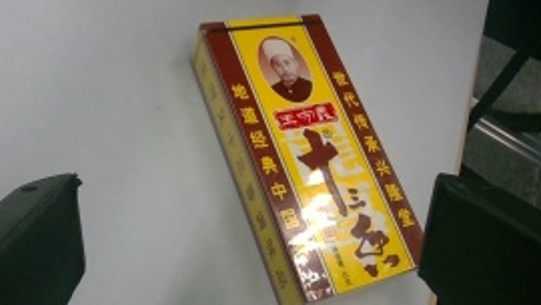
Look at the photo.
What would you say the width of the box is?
About 6.1 cm.

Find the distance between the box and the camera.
15.9 cm, roughly.

